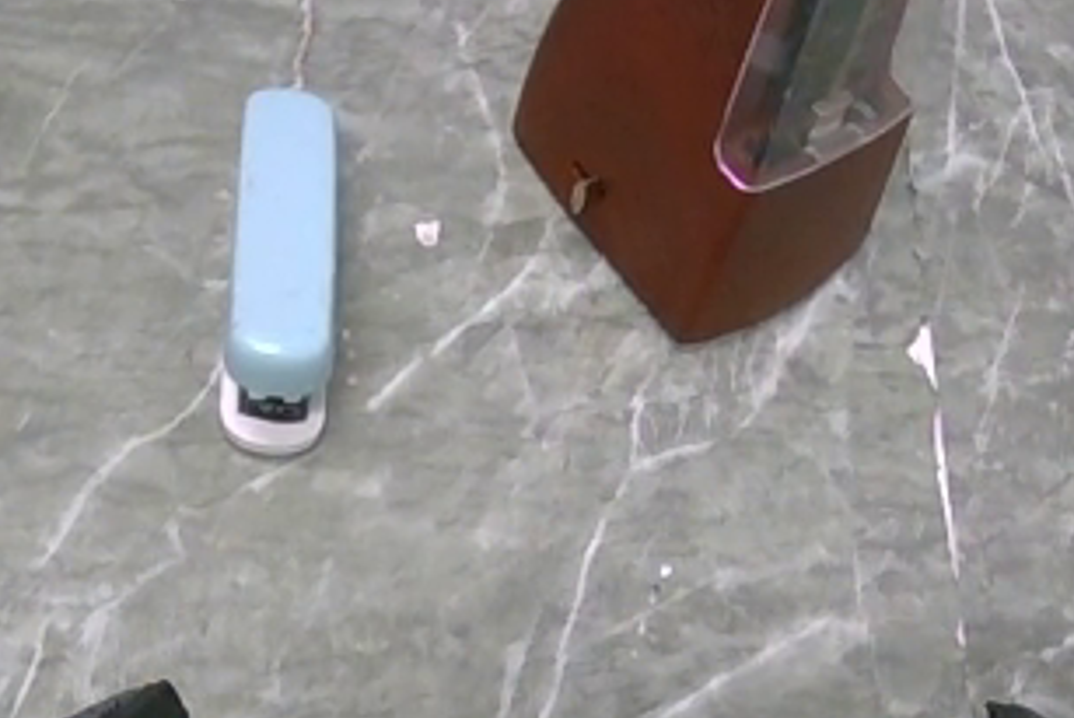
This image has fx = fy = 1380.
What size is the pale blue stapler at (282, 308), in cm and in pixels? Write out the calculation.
Actual size ≈ 10.7 cm
Edge pixels: (271, 453), (299, 93)
Size in pixels = √((299 − 271)² + (453 − 93)²) = 361 px
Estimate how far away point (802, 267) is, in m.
0.46
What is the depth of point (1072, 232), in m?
0.53
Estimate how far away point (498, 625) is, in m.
0.40
